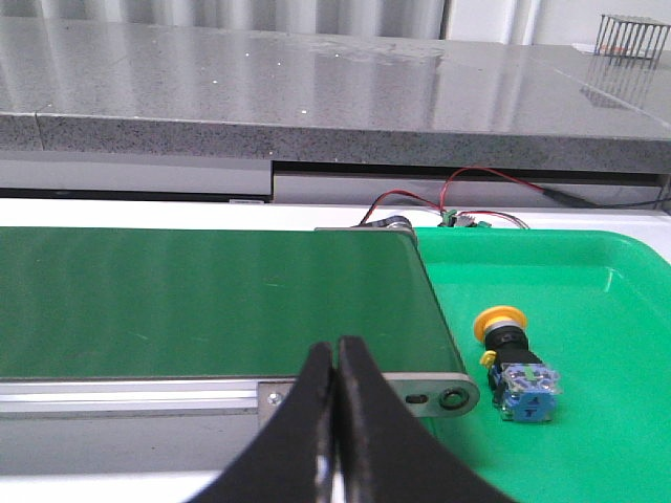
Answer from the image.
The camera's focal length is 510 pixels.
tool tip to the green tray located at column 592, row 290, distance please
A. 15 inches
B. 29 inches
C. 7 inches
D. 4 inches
A. 15 inches
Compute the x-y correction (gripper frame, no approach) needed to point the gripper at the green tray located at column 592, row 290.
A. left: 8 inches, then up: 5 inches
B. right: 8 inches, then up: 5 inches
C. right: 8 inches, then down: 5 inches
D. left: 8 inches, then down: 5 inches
C. right: 8 inches, then down: 5 inches
